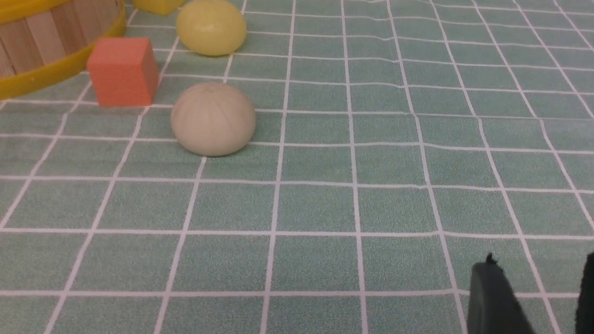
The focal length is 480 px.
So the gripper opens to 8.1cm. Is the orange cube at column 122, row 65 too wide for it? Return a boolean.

false

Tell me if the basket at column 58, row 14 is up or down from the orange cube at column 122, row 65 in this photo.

up

